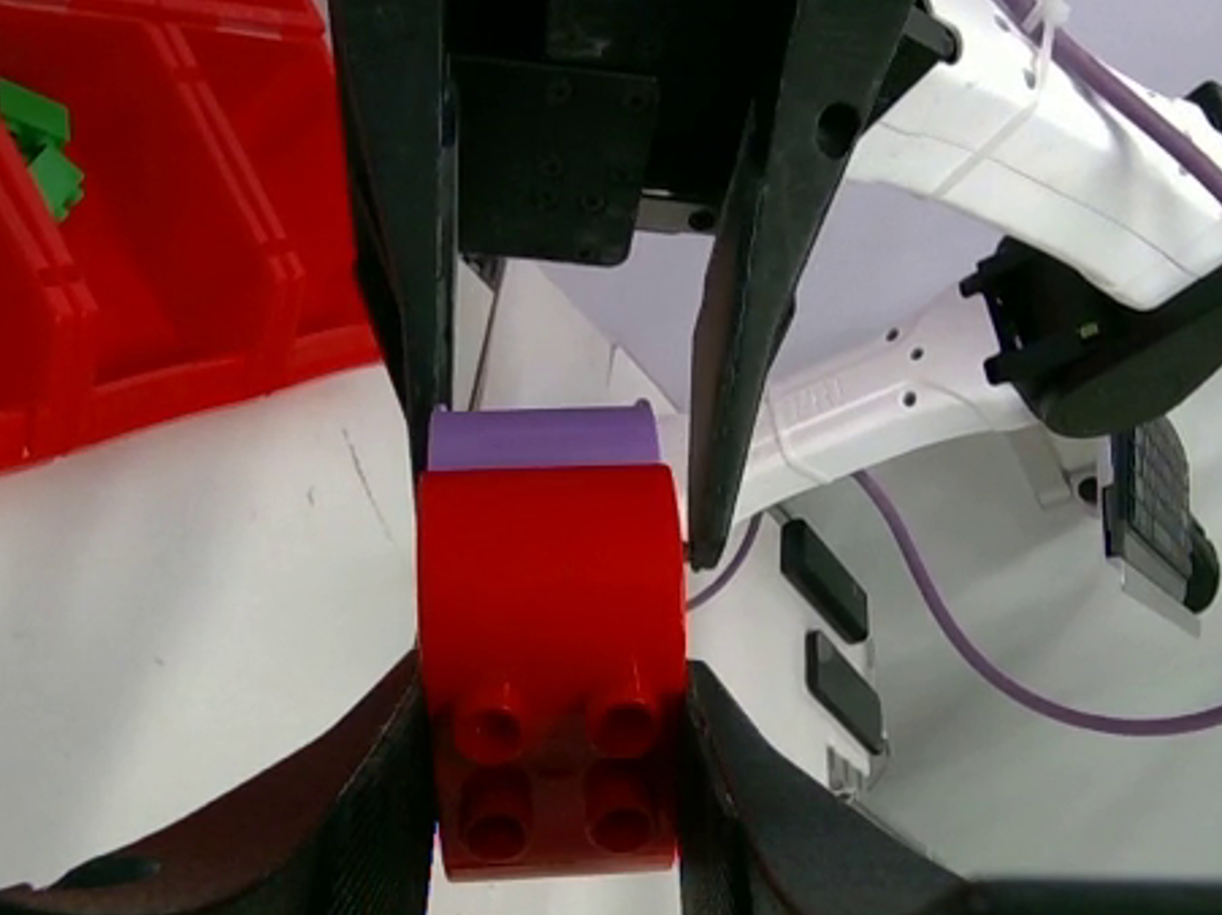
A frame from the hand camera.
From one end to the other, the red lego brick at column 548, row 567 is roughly 5 cm.
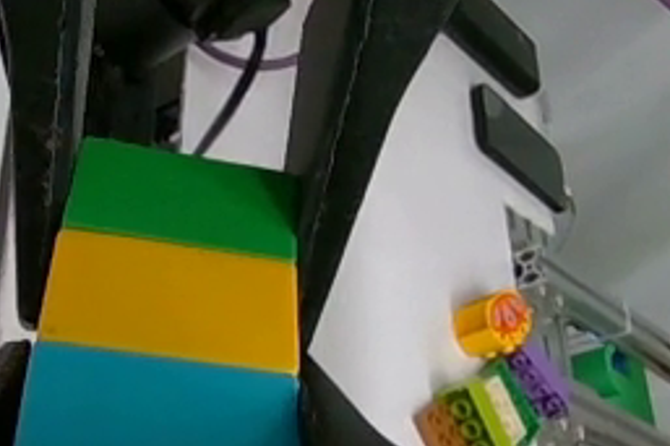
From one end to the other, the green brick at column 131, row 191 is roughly 3 cm.
